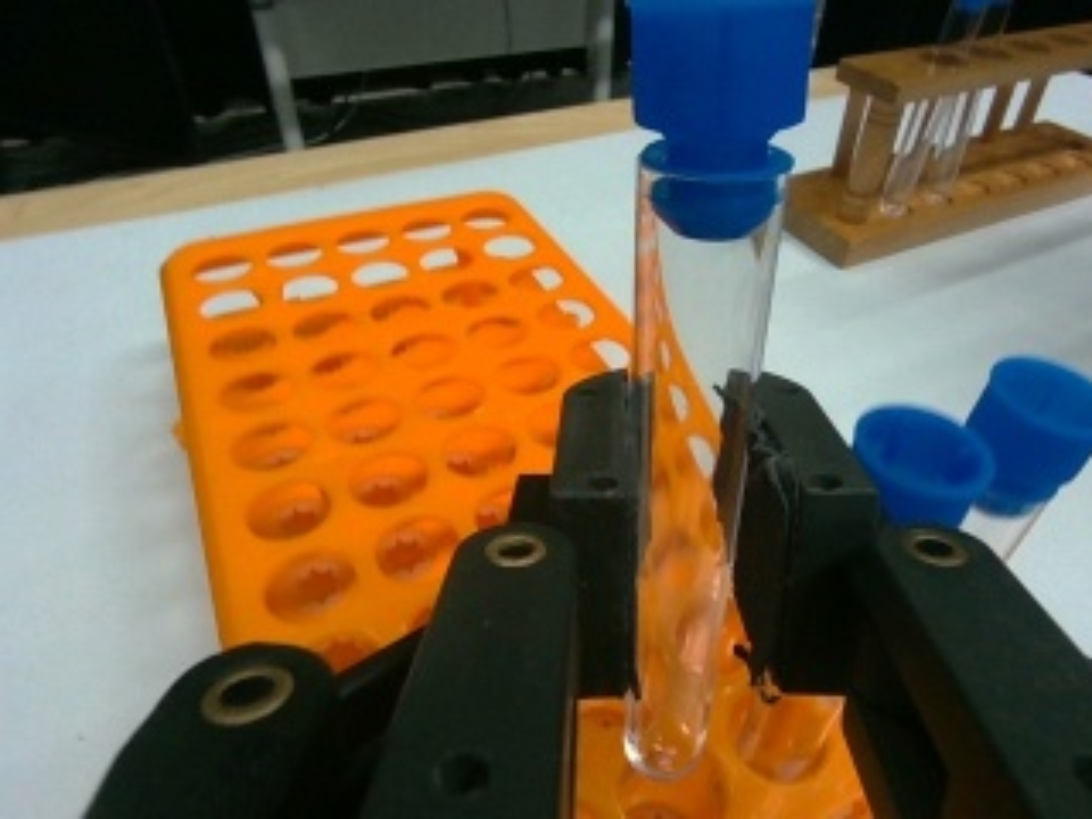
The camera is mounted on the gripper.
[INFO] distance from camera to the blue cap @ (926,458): 8 centimetres
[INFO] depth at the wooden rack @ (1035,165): 42 centimetres
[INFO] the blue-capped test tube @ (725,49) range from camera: 5 centimetres
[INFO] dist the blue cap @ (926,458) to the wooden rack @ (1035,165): 43 centimetres
